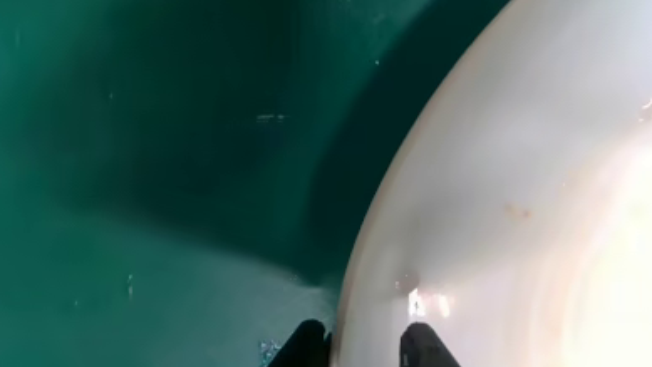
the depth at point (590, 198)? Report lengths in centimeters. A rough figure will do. 10 centimeters
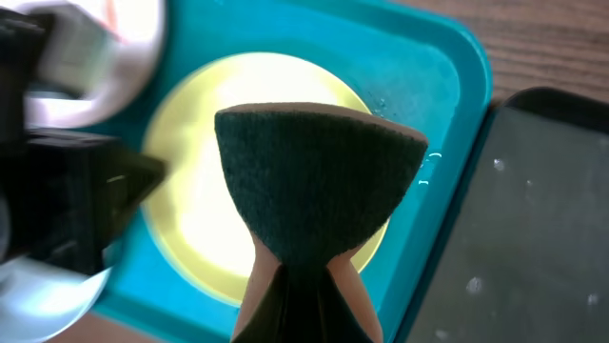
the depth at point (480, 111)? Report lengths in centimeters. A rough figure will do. 21 centimeters
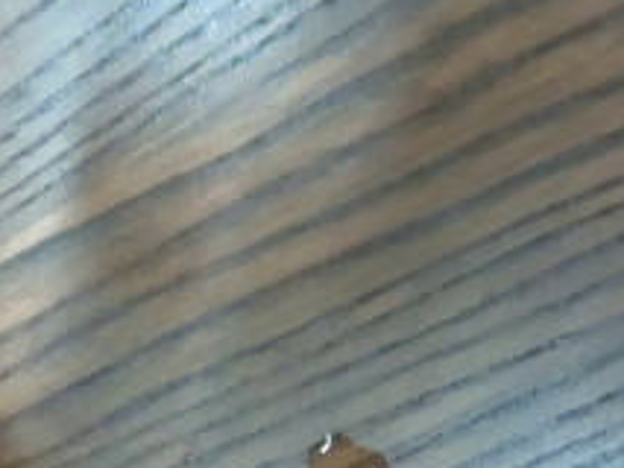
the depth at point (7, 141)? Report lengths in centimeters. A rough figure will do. 17 centimeters
